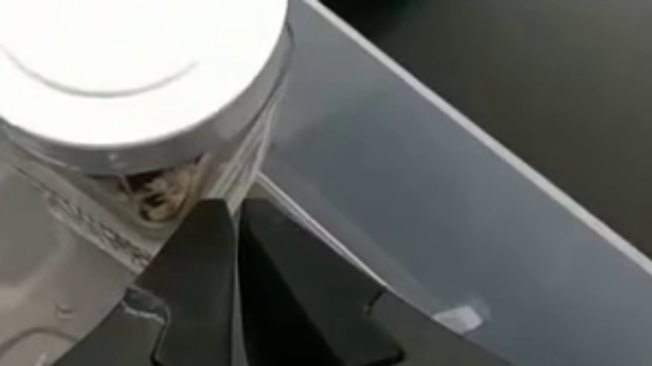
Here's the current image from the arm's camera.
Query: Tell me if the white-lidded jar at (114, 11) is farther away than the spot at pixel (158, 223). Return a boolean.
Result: False
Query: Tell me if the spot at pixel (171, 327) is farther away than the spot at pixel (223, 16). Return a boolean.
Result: False
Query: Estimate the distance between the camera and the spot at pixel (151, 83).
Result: 3.3 inches.
